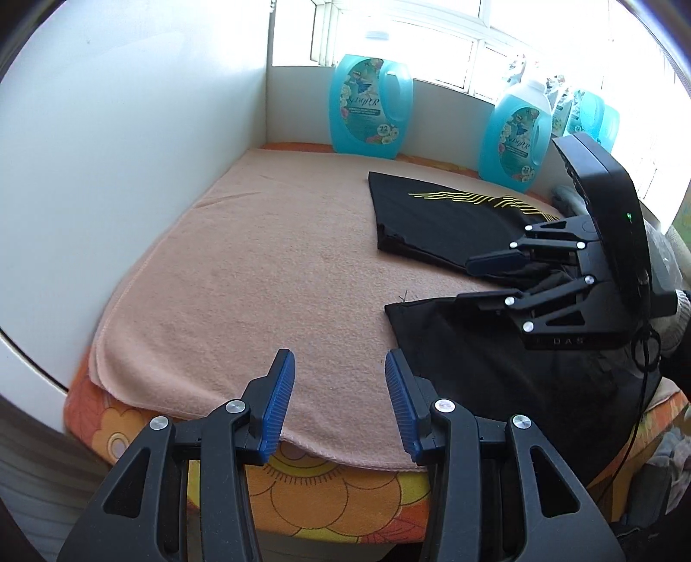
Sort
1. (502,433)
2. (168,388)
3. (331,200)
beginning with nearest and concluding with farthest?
1. (502,433)
2. (168,388)
3. (331,200)

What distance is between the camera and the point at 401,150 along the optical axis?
21.54 inches

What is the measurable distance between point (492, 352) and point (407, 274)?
0.355 feet

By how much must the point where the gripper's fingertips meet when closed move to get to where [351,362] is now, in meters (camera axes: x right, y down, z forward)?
(0.008, 0.018, 0.050)

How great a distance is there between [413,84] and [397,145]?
151 millimetres

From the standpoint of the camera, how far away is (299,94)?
1.543 feet

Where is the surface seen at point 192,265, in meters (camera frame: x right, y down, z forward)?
(-0.147, -0.022, 0.234)

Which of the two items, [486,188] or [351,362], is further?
[486,188]

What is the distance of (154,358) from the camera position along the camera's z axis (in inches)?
6.32

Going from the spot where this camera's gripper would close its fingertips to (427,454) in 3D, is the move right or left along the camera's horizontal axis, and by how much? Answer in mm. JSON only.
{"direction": "right", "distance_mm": 26}

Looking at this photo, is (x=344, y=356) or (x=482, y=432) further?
(x=344, y=356)

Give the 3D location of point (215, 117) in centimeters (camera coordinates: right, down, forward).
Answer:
(-19.4, -26.2, 31.8)

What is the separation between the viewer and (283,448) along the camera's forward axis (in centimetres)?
13.6

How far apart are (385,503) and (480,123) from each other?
671mm

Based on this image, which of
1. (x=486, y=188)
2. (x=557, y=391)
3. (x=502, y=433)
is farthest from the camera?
(x=486, y=188)

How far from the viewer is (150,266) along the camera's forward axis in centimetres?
22.7

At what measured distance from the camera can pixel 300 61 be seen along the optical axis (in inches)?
17.16

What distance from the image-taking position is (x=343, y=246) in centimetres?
27.1

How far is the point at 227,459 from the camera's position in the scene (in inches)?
2.13

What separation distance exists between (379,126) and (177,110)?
1.211ft

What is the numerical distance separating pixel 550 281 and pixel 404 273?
0.17 meters

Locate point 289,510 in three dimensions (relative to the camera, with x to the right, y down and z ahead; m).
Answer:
(-0.029, 0.127, 0.109)

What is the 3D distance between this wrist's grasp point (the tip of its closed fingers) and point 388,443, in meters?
0.07

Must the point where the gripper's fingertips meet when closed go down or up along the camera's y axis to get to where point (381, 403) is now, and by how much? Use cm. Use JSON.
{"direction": "down", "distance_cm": 4.1}

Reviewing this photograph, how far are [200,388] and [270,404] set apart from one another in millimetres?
105

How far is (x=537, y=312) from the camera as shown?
0.13 meters
